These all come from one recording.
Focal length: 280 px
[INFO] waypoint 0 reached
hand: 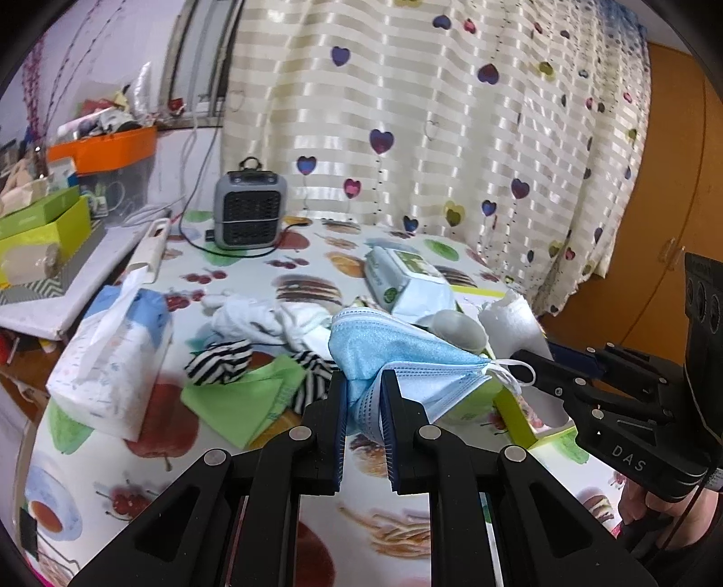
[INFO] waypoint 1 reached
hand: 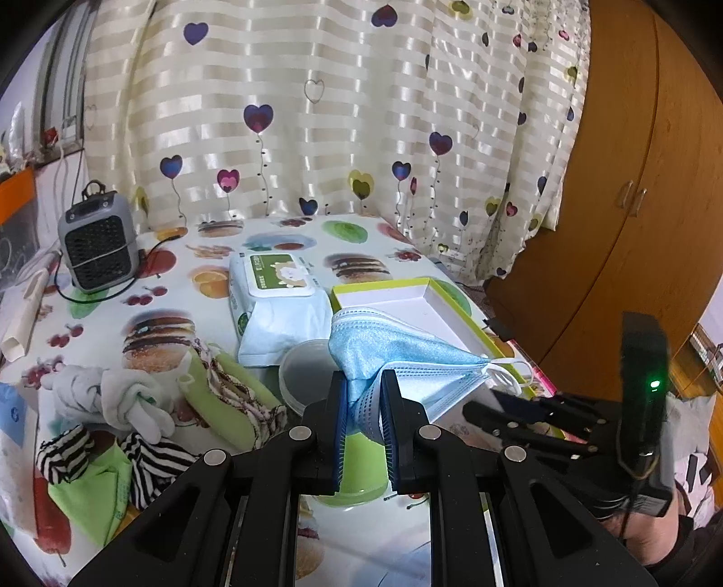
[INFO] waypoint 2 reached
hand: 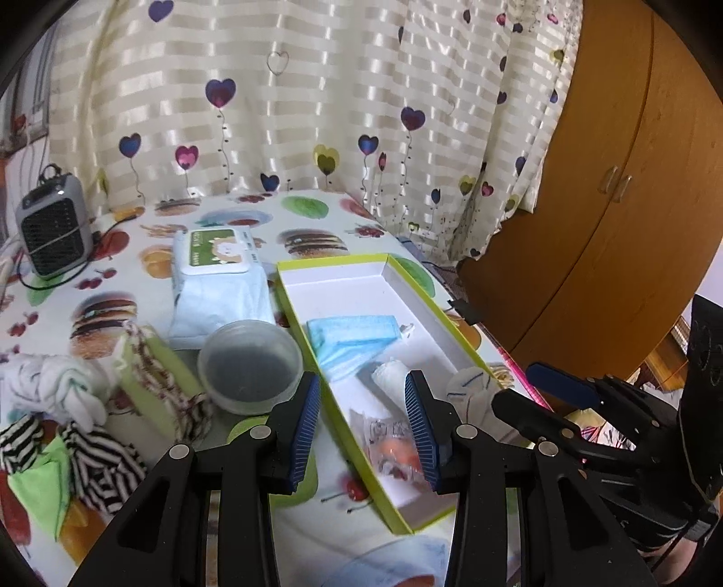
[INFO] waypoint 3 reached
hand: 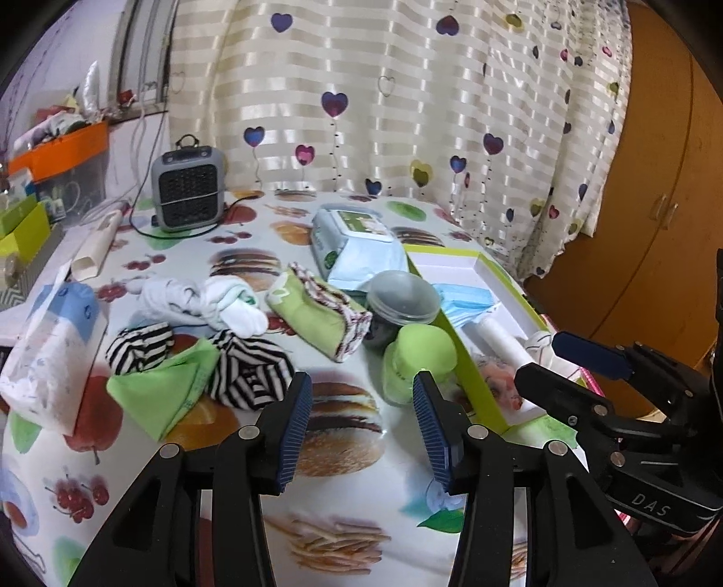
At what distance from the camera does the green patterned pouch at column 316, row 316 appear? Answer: 24.9 centimetres
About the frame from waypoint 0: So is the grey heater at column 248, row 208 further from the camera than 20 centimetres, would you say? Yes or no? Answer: Yes
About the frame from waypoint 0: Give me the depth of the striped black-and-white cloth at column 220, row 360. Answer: 20.8 centimetres
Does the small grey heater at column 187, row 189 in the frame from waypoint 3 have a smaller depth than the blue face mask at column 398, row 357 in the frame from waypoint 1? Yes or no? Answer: No
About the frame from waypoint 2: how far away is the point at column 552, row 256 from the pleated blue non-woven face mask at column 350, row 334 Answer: 85.1 centimetres
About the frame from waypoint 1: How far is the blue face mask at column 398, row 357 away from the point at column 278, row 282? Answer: 16.8 centimetres
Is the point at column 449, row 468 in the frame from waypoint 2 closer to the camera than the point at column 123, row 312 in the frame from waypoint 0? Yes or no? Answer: Yes
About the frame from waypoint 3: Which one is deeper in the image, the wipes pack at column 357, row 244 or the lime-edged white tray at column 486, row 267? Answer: The lime-edged white tray
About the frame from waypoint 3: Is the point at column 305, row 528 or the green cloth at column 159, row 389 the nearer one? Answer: The point at column 305, row 528
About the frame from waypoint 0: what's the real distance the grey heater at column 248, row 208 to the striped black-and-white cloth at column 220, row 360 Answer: 27.4 centimetres
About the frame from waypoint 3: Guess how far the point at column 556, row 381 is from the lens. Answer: 10.0 centimetres
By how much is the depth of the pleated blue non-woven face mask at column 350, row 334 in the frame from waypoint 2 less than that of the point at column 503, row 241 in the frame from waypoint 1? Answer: 63.1 centimetres
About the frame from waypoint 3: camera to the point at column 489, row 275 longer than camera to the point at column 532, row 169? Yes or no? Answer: No
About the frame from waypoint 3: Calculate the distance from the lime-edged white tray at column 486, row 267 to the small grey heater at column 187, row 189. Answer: 48.1 centimetres
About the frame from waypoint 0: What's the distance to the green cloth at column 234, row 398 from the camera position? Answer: 22.3 centimetres
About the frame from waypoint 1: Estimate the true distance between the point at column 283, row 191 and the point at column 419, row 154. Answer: 34.7 centimetres
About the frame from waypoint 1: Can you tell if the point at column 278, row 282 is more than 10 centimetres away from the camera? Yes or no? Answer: Yes
